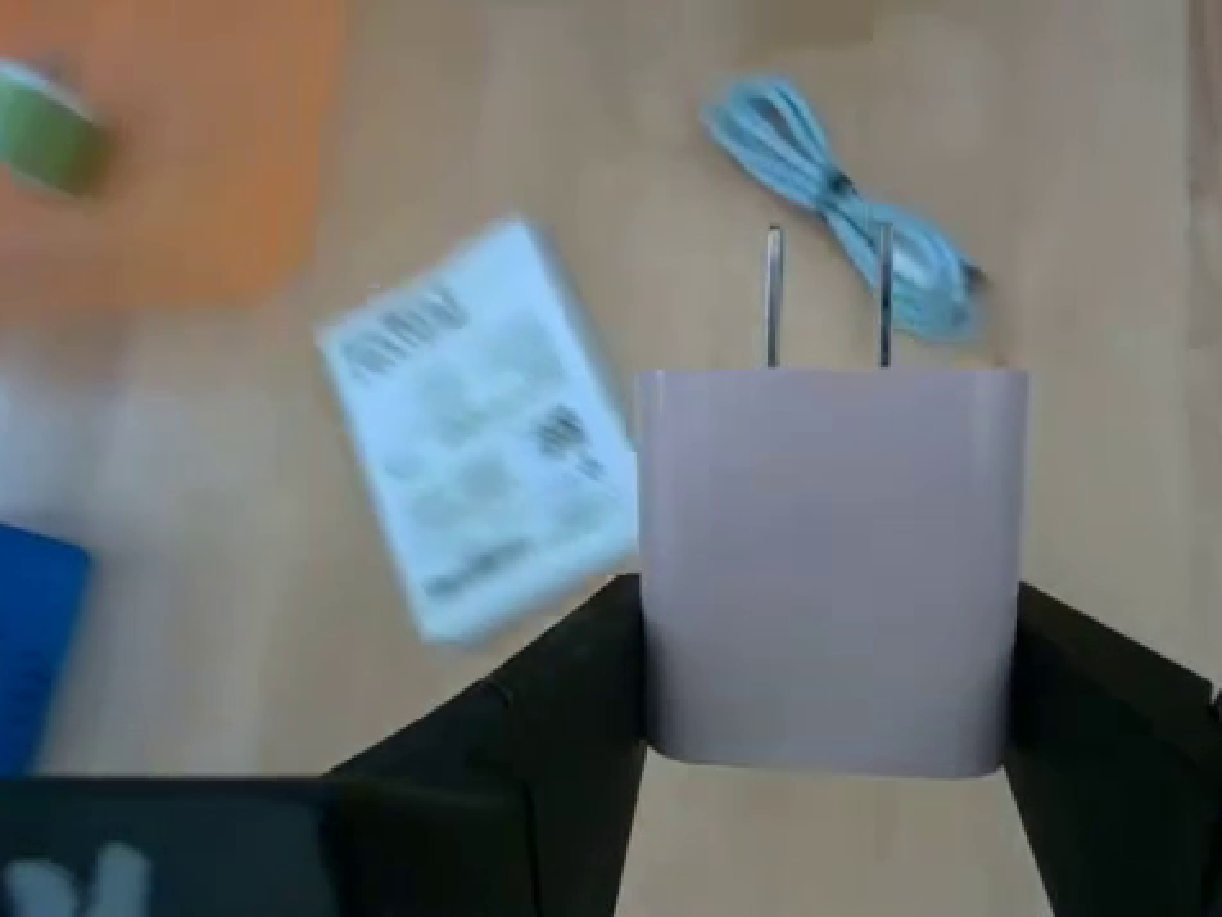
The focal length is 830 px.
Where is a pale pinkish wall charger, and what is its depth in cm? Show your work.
Pixel: (830, 566)
Edge pixels: (640, 492), (1019, 511)
Apparent span = sqrt((1019 - 640)**2 + (511 - 492)**2) = 379 px
Physical span ~ 4.1 cm
Depth = focal length * physical span / apparent span = 830 * 4.1 / 379 = 9.0 cm
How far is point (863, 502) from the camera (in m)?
0.086
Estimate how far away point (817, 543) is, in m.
0.087
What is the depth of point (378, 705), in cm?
26.1
